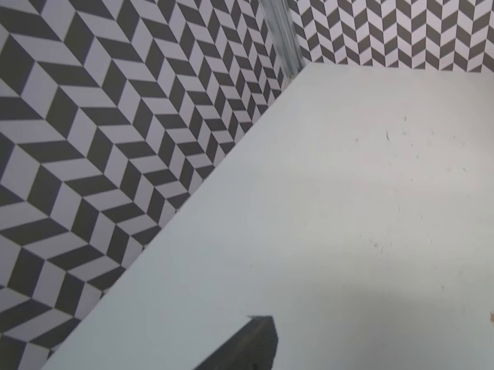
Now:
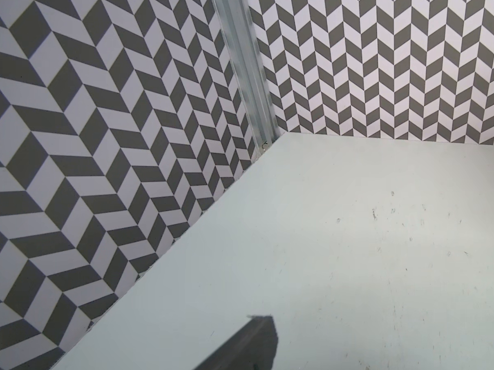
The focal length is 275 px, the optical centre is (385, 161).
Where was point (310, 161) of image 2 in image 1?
[331, 88]
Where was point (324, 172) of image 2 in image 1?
[344, 99]
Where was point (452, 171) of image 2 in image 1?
[462, 98]
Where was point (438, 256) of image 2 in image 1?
[437, 168]
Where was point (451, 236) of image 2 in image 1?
[451, 153]
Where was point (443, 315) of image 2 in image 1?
[435, 210]
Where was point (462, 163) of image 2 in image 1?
[472, 91]
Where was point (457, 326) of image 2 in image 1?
[445, 218]
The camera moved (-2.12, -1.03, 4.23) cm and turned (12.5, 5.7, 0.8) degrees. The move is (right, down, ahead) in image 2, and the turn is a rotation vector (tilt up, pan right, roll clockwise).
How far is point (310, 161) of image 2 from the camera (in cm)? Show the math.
In image 1: (331, 88)
Lens distortion: small, but non-square pixels can throw off triangulation
Estimated depth ≈ 39.3 cm
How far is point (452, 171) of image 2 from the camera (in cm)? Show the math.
In image 1: (462, 98)
Lens distortion: small
With the camera's turn undone = (462, 98) rotated by (-12.5, -5.7, -0.8) degrees = (431, 159)
Shift in x = 431 - 452 = -21 px
Pixels from centre = 431 - 385 = 46 px
Depth = (focal length · move right - pixels from centre · move ahead) / shift = (275 · (-2.12) - 46 · 4.23) / (-21) = (-583 - 194.58) / (-21) = -777.58 / (-21) = 37.0 cm
